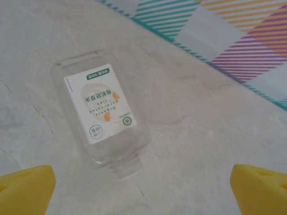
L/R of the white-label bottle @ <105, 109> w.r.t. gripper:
Left
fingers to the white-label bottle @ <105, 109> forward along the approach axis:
0.12 m
